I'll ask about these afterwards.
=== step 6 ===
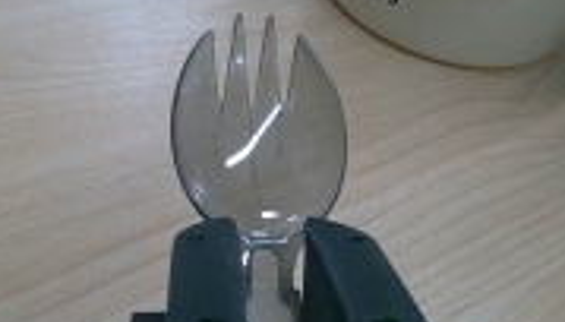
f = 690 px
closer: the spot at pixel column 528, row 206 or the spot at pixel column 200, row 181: The spot at pixel column 200, row 181
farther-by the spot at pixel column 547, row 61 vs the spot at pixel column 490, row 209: 87 mm
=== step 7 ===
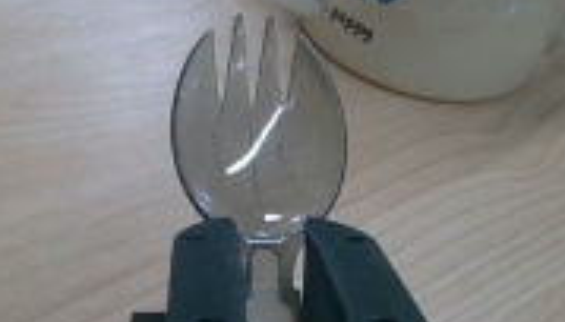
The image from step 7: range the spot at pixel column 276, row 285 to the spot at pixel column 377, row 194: 176 mm
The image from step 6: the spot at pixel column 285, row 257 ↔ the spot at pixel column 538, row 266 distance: 166 mm
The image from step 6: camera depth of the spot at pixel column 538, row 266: 257 mm
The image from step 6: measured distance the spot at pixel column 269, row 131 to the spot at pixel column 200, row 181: 18 mm
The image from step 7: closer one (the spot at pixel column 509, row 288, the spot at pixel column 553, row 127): The spot at pixel column 509, row 288
